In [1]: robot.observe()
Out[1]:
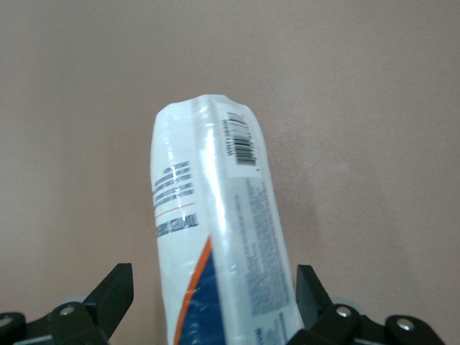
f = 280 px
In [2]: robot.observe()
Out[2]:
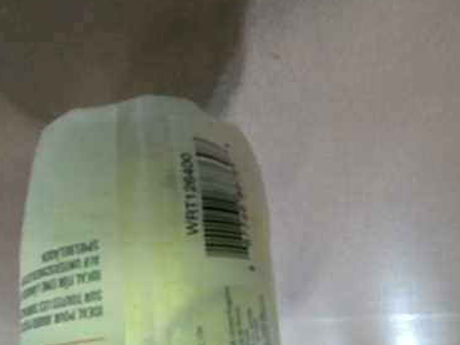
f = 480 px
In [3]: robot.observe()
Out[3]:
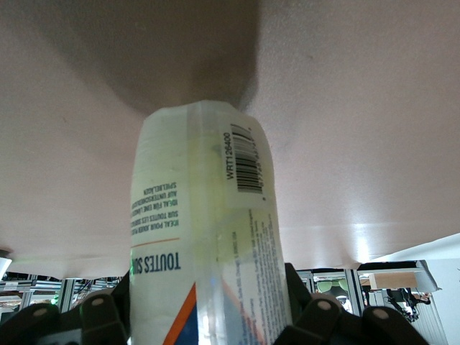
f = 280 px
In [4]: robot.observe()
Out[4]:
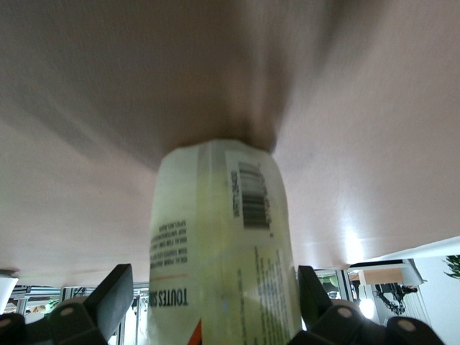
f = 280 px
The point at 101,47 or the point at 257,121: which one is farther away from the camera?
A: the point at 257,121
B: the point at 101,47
A
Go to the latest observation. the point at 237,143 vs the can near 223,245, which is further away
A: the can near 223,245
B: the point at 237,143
B
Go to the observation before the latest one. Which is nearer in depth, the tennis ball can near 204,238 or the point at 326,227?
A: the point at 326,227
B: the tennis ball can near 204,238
B
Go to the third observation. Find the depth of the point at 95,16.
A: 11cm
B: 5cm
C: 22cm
A
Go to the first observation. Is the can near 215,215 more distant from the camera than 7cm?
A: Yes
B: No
A
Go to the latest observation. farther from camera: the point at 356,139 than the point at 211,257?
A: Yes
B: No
A
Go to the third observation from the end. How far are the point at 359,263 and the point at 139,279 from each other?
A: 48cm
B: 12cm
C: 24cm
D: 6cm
C
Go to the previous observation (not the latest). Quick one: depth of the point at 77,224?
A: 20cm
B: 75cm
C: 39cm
C
